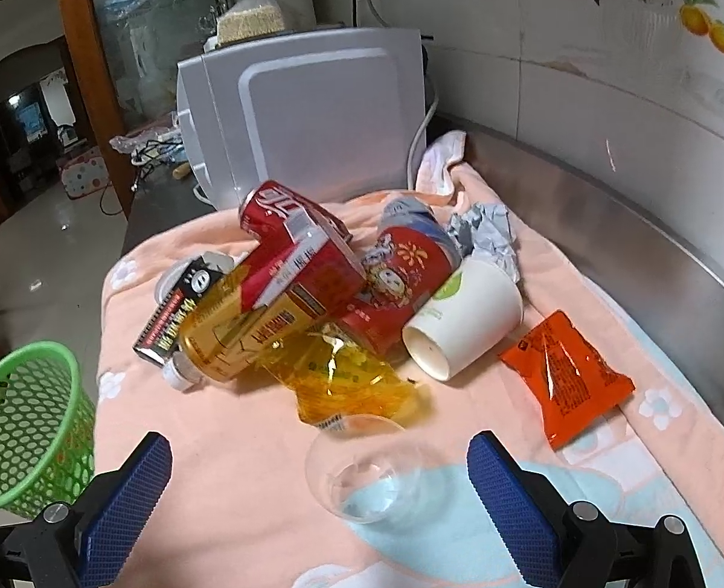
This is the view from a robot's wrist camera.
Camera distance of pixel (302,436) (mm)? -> 253mm
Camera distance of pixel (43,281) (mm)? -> 1887mm
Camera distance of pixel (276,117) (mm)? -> 384mm
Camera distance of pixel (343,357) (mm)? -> 247mm
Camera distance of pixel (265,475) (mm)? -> 228mm
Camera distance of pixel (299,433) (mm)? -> 255mm
